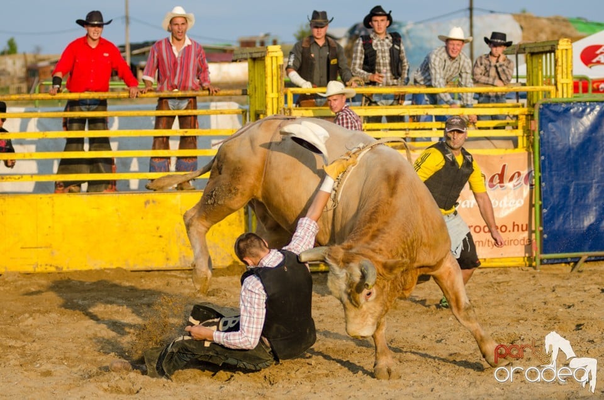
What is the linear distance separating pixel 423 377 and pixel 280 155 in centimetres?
213

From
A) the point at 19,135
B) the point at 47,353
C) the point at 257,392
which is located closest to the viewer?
the point at 257,392

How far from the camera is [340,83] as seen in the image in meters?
8.33

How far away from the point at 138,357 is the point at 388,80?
585 cm

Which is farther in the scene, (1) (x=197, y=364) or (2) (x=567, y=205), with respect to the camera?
(2) (x=567, y=205)

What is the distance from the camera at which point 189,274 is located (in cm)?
948

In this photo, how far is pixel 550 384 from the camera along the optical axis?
520 cm

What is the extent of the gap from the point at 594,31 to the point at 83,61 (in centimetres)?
2442

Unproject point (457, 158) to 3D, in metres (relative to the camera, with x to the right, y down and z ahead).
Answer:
(1.32, -0.35, 6.92)

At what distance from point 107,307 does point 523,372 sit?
4134 mm

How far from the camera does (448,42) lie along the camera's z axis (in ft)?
34.7

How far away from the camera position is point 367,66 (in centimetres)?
1072

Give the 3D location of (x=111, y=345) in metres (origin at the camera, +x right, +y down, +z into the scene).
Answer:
(-1.54, 1.18, 6.57)

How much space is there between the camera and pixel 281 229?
740 centimetres

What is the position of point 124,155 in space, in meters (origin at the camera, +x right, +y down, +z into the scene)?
(-2.07, -0.52, 9.48)

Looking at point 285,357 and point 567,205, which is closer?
point 285,357

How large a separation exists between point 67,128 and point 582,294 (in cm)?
628

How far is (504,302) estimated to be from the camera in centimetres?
793

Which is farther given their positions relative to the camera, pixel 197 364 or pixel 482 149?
pixel 482 149

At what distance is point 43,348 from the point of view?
6.43 metres

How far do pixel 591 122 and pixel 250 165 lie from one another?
15.7ft

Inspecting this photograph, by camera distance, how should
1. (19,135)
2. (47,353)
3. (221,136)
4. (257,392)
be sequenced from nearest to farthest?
(257,392) → (47,353) → (19,135) → (221,136)

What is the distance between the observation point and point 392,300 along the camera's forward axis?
205 inches
